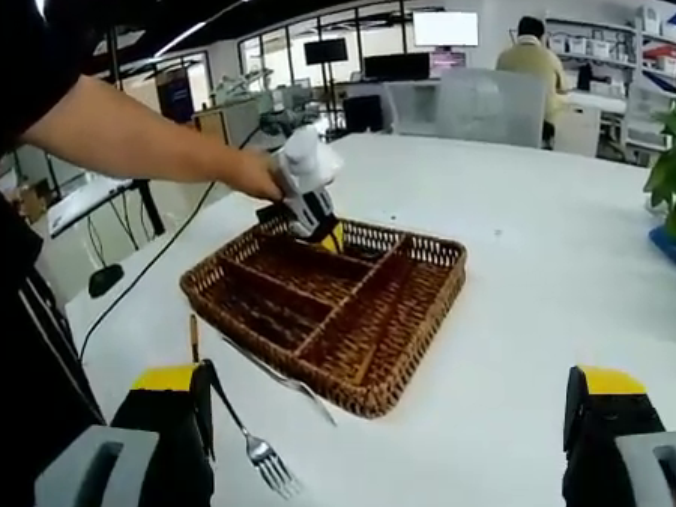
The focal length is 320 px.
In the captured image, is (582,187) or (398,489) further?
(582,187)

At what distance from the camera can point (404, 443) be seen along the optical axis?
0.252 m

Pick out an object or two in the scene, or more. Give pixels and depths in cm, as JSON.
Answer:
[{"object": "knife", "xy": [280, 379], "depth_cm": 33.9}, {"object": "fork", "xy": [256, 444], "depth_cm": 26.7}]

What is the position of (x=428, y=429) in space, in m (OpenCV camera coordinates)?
(0.080, 0.170, 0.260)

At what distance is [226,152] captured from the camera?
378mm

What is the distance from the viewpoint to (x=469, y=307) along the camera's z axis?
1.282 feet

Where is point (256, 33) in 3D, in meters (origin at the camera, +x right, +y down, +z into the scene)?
(-1.931, -4.558, 5.400)

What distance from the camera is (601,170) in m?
0.664

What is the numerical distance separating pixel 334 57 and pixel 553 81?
3286 mm

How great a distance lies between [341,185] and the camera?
2.568 ft

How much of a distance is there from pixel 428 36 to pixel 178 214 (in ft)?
10.436

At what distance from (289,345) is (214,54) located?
727.0 centimetres

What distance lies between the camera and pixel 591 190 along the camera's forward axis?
0.579 m

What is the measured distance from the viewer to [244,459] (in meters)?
0.251

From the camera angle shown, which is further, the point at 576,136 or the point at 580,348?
the point at 576,136

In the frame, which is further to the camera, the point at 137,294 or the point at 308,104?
the point at 308,104

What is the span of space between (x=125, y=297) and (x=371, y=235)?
0.491 m

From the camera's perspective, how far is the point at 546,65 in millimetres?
1439
